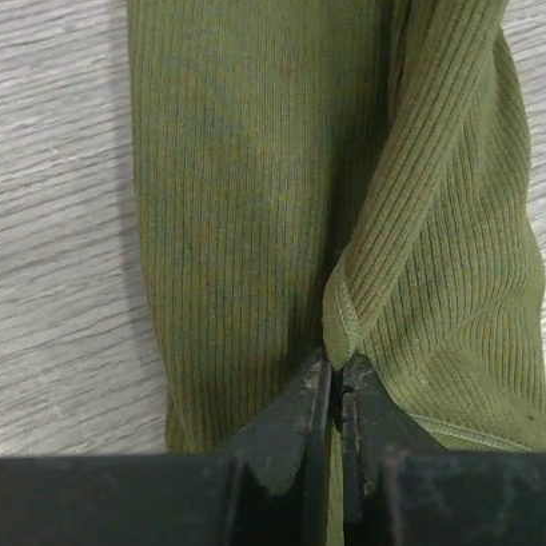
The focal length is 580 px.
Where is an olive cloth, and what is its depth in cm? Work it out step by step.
Location: (329, 116)
Edge pixels: (141, 221), (523, 205)
Size in pixels = √((523 − 141)² + (221 − 205)²) = 382 px
Physical size ≈ 10.2 cm
Distance from the camera = focal length × physical size ÷ size in pixels = 580 × 10.2 ÷ 382 = 15.5 cm
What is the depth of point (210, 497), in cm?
3.4
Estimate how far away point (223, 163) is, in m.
0.143
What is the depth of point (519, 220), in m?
0.160
